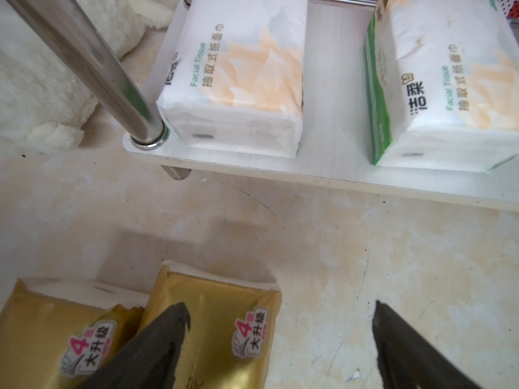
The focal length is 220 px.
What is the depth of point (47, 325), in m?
0.122
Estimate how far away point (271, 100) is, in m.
0.128
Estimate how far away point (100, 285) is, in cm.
19.4
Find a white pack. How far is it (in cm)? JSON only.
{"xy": [229, 103], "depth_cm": 12.8}
